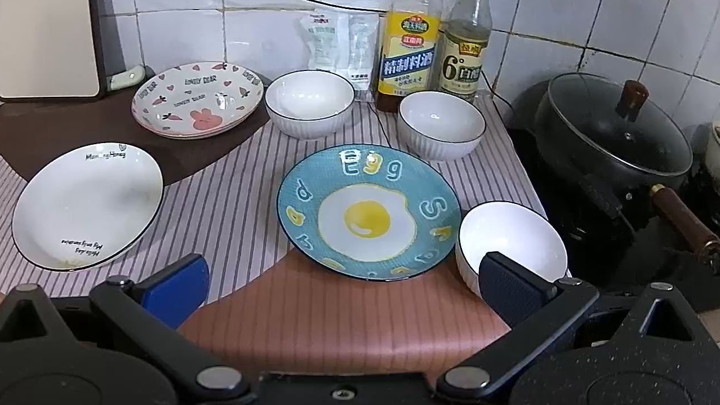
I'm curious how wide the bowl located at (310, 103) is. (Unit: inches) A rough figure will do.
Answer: 5 in
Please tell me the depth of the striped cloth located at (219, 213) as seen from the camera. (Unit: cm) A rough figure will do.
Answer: 46 cm
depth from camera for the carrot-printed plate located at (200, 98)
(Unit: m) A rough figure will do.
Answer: 0.62 m
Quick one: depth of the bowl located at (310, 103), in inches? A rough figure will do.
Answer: 23 in
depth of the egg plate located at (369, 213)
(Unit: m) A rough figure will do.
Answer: 0.47 m
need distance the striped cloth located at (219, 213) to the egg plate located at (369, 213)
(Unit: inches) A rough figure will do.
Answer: 7 in
